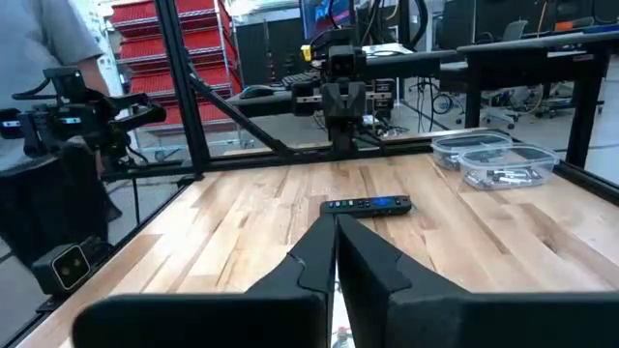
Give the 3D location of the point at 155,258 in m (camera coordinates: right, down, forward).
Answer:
(-0.218, 0.121, 0.448)

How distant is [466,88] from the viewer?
133.6 cm

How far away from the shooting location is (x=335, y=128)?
74.5 centimetres

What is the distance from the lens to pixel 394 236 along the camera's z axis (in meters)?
0.43

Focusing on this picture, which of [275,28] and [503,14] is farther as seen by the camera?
[275,28]

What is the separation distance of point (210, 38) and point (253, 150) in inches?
112.09

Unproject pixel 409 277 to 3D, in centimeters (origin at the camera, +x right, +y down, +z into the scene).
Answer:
(2.0, 2.1, 6.3)

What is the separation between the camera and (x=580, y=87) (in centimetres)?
135.1

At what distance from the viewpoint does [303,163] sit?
773mm

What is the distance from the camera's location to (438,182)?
0.58m

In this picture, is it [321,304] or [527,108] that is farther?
[527,108]

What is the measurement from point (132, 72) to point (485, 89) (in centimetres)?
358.8

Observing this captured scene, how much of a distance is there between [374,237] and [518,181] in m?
0.56

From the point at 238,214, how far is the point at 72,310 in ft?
0.85

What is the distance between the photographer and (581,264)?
1.105 ft

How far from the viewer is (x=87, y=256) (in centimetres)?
42.5

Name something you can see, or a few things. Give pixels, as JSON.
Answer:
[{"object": "person", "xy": [37, 43]}]

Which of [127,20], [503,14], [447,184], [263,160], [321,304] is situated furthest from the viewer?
[127,20]
